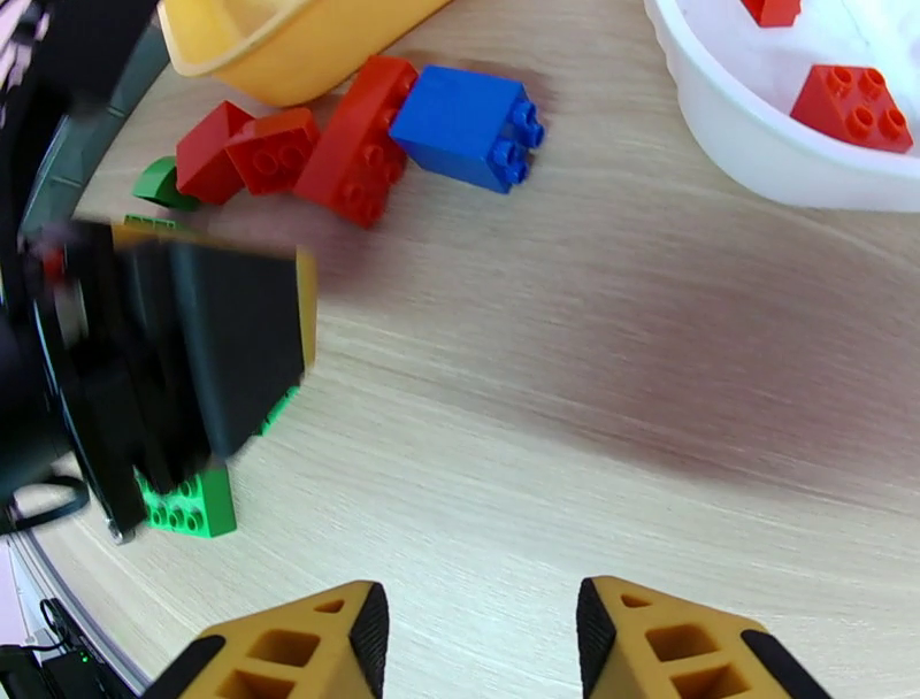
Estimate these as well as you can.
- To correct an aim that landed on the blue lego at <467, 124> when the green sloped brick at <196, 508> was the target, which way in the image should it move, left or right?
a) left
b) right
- a)
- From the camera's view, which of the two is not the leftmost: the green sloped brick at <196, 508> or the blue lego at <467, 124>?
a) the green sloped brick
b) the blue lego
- b)
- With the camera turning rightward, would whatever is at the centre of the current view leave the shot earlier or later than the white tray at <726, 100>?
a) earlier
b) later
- a)
